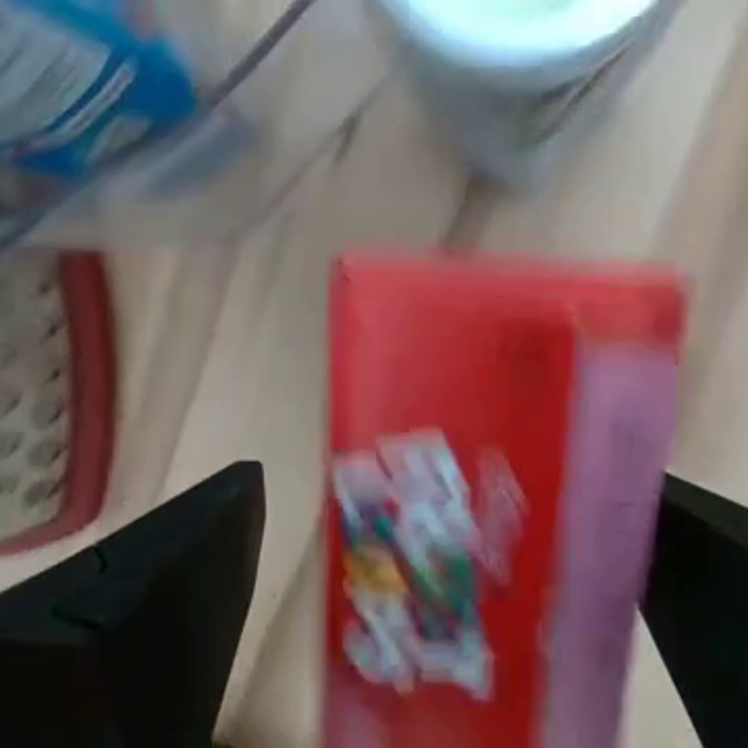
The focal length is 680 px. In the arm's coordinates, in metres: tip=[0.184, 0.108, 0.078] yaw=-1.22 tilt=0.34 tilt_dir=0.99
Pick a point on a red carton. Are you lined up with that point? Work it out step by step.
Red carton: pixel (503, 489)
Where the gripper would land: (443, 497)
Gap right in the image ≈ 0.011 m
Gap up in the image ≈ 0.010 m
Image right, in the arm's axes = (cos(yaw), sin(yaw)) = (cos(-1.22), sin(-1.22)) = (0.344, -0.939)
Image up, in the arm's axes = (-sin(yaw), cos(yaw)) = (0.939, 0.344)
Move = gap right · image right + gap up · image up = 0.011 · (0.344, -0.939) + 0.010 · (0.939, 0.344) = (0.013, -0.007) m
Target = tip + move = (0.184, 0.108) + (0.013, -0.007) = (0.197, 0.101) m
Length of the move = √(0.013² + (-0.007)²) = 0.015 m
Lined up (within 0.02 m)? 0.015 < 0.02, so yes
